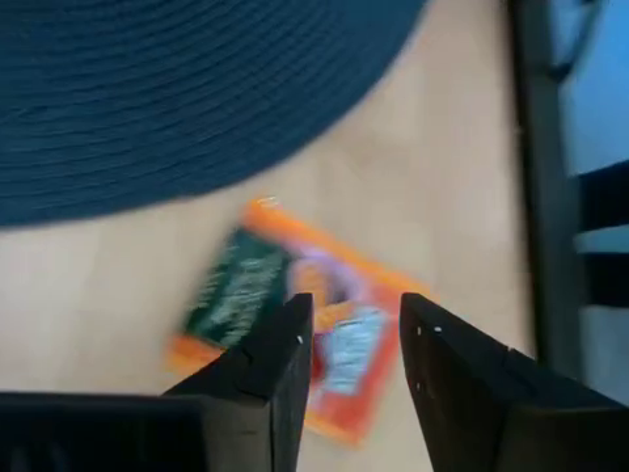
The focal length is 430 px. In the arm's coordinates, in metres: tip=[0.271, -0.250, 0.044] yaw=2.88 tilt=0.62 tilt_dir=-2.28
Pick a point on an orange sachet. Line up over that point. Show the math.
Orange sachet: at (367, 338)
Going straight down, the gripper lands at: (296, 319)
Offset right in the picture ≈ 0.027 m
Offset up in the picture ≈ -0.007 m
Picture right, in the arm's axes = (cos(yaw), sin(yaw)) = (cos(2.88), sin(2.88)) = (-0.966, 0.259)
Picture up, in the arm's axes = (-sin(yaw), cos(yaw)) = (-0.259, -0.966)
Move = offset right × picture right + offset up × picture up = 0.027 × (-0.966, 0.259) + (-0.007) × (-0.259, -0.966) = (-0.024, 0.014) m
Goal = tip + move = (0.271, -0.250) + (-0.024, 0.014) = (0.247, -0.236) m
Distance to move = √((-0.024)² + 0.014²) = 0.028 m
Lined up before the move (within 0.02 m)? 0.028 ≥ 0.02, so no
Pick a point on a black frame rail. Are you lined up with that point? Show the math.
Black frame rail: at (540, 197)
Going straight down, the gripper lands at: (296, 319)
Offset right in the picture ≈ 0.112 m
Offset up in the picture ≈ 0.054 m
Picture right, in the arm's axes = (cos(yaw), sin(yaw)) = (cos(2.88), sin(2.88)) = (-0.966, 0.259)
Picture up, in the arm's axes = (-sin(yaw), cos(yaw)) = (-0.259, -0.966)
Move = offset right × picture right + offset up × picture up = 0.112 × (-0.966, 0.259) + 0.054 × (-0.259, -0.966) = (-0.122, -0.023) m
Goal = tip + move = (0.271, -0.250) + (-0.122, -0.023) = (0.149, -0.273) m
Distance to move = √((-0.122)² + (-0.023)²) = 0.124 m
Lined up (within 0.02 m)? 0.124 ≥ 0.02, so no
